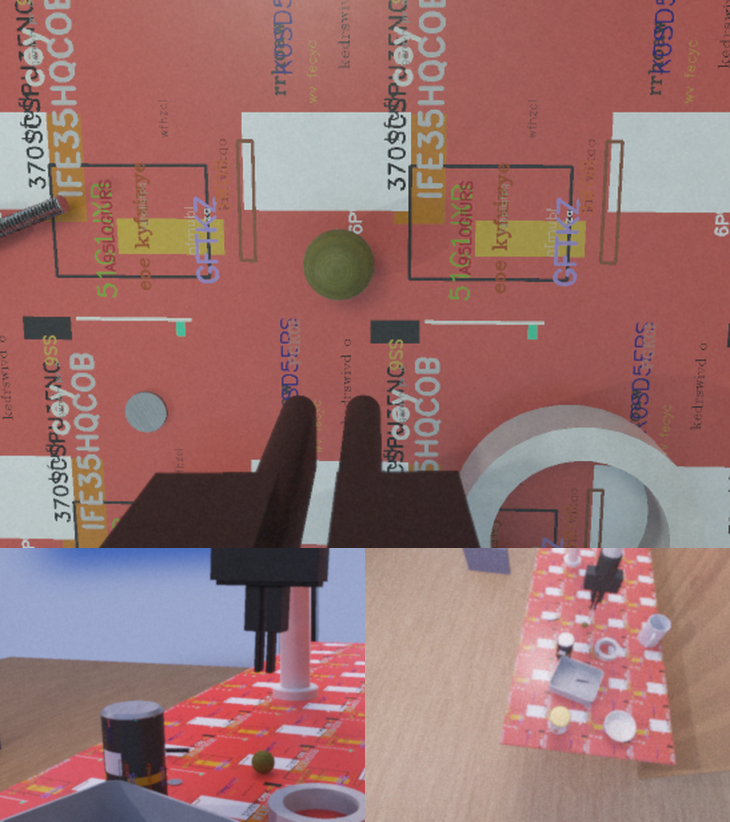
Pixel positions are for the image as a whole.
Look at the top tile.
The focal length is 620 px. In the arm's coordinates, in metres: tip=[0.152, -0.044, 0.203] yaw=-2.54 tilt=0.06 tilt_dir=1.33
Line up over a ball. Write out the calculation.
Ball: at (338, 265)
Spot straight below the gripper: (366, 300)
Error right in the picture ≈ -0.008 m
Error up in the picture ≈ 0.021 m
Picture right, in the arm's axes = (cos(yaw), sin(yaw)) = (cos(-2.54), sin(-2.54)) = (-0.824, -0.566)
Picture up, in the arm's axes = (-sin(yaw), cos(yaw)) = (0.566, -0.824)
Move = error right × picture right + error up × picture up = -0.008 × (-0.824, -0.566) + 0.021 × (0.566, -0.824) = (0.018, -0.013) m
New position = tip + move = (0.152, -0.044) + (0.018, -0.013) = (0.170, -0.057) m
Distance to move = √(0.018² + (-0.013)²) = 0.022 m
Lined up before the move (within 0.02 m)? 0.022 ≥ 0.02, so no
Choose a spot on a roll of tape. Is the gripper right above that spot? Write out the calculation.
Roll of tape: at (586, 440)
Spot straight below the gripper: (366, 300)
Error right in the picture ≈ 0.093 m
Error up in the picture ≈ -0.053 m
Picture right, in the arm's axes = (cos(yaw), sin(yaw)) = (cos(-2.54), sin(-2.54)) = (-0.824, -0.566)
Picture up, in the arm's axes = (-sin(yaw), cos(yaw)) = (0.566, -0.824)
Move = error right × picture right + error up × picture up = 0.093 × (-0.824, -0.566) + (-0.053) × (0.566, -0.824) = (-0.107, -0.009) m
New position = tip + move = (0.152, -0.044) + (-0.107, -0.009) = (0.045, -0.053) m
Distance to move = √((-0.107)² + (-0.009)²) = 0.107 m
Lined up (within 0.02 m)? 0.107 ≥ 0.02, so no
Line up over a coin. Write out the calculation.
Coin: at (146, 412)
Spot straight below the gripper: (366, 300)
Error right in the picture ≈ -0.101 m
Error up in the picture ≈ -0.052 m
Picture right, in the arm's axes = (cos(yaw), sin(yaw)) = (cos(-2.54), sin(-2.54)) = (-0.824, -0.566)
Picture up, in the arm's axes = (-sin(yaw), cos(yaw)) = (0.566, -0.824)
Move = error right × picture right + error up × picture up = -0.101 × (-0.824, -0.566) + (-0.052) × (0.566, -0.824) = (0.054, 0.100) m
New position = tip + move = (0.152, -0.044) + (0.054, 0.100) = (0.206, 0.056) m
Distance to move = √(0.054² + 0.100²) = 0.114 m
Lined up before the move (within 0.02 m)? 0.114 ≥ 0.02, so no
